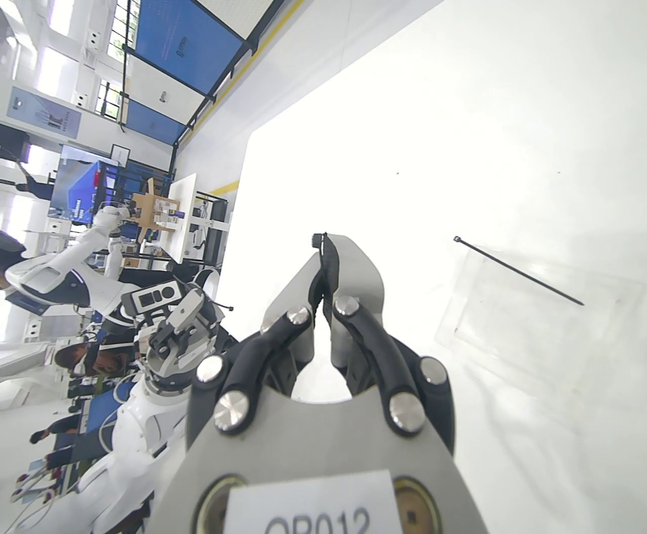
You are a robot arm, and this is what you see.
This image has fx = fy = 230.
Please determine whether the point at x=208, y=161 is closer to the camera than the point at x=583, y=251.
Answer: No
Which has the larger depth value, the point at x=303, y=83 or the point at x=154, y=110?
Answer: Between the point at x=154, y=110 and the point at x=303, y=83, the one that lies farther from the camera is the point at x=154, y=110.
How far from the camera would you say the point at x=459, y=178 is? I need it in meters.
Answer: The point at x=459, y=178 has a depth from the camera of 0.25 metres.
what is distance of the point at x=171, y=330 to the camera
I need it in meters.
Answer: The point at x=171, y=330 has a depth from the camera of 0.25 metres.
